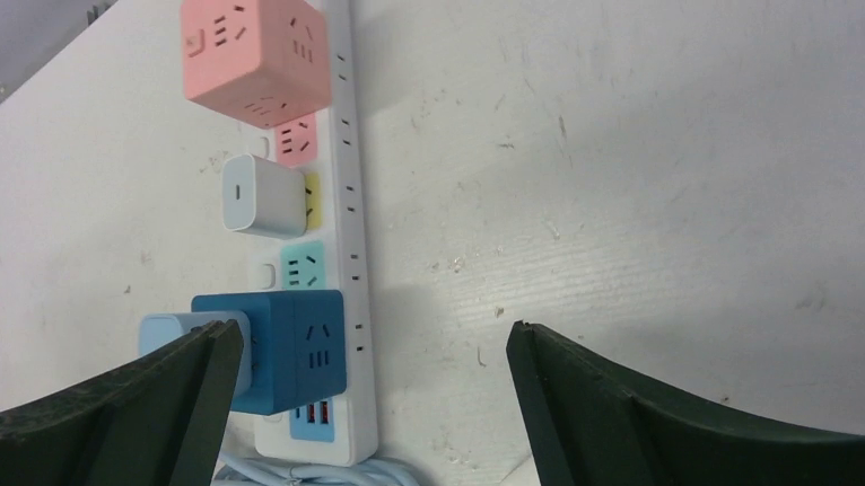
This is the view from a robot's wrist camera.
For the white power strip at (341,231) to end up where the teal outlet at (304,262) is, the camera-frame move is 1 inch to the left, 1 inch down and 0 inches forward.
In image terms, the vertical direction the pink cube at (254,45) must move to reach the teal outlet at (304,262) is down.
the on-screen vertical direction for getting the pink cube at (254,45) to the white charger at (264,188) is down
